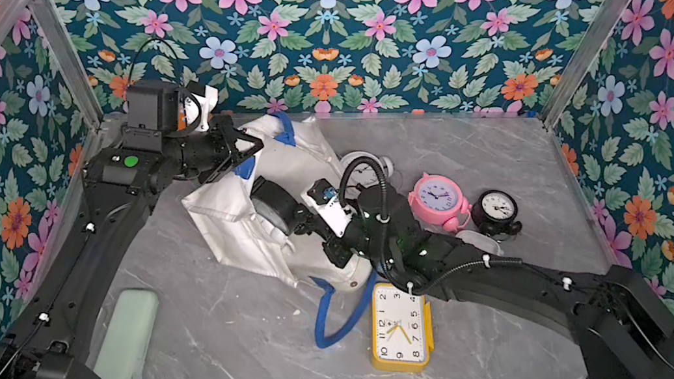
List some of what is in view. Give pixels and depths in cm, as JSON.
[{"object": "white canvas bag blue handles", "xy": [293, 148], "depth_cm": 74.9}, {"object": "yellow alarm clock", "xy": [403, 328], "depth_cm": 86.3}, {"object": "white twin-bell alarm clock", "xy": [357, 167], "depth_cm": 66.5}, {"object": "pink alarm clock", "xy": [434, 198], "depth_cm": 104.5}, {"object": "black twin-bell alarm clock", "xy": [491, 213], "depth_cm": 100.7}, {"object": "pale green pad", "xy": [125, 344], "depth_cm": 84.7}]
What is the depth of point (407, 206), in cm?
65.7
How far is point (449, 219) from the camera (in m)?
1.02
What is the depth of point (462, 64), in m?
1.15
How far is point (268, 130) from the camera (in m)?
0.76
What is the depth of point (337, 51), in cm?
112.5
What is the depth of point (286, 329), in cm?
89.5
